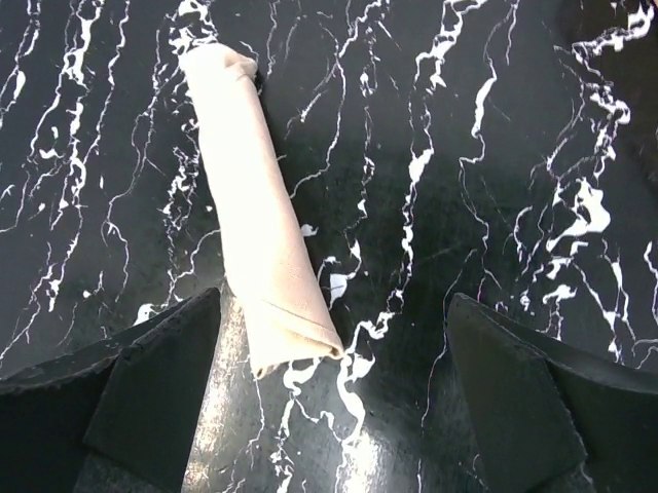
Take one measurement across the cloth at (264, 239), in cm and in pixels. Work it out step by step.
Physical size ~ 24.1 cm
Opposite edges: (212, 45), (297, 359)
Size in the image = sqrt((297 - 212)**2 + (359 - 45)**2) = 325 px
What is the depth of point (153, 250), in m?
0.328
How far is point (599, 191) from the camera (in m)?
0.286
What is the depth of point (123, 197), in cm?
33.8
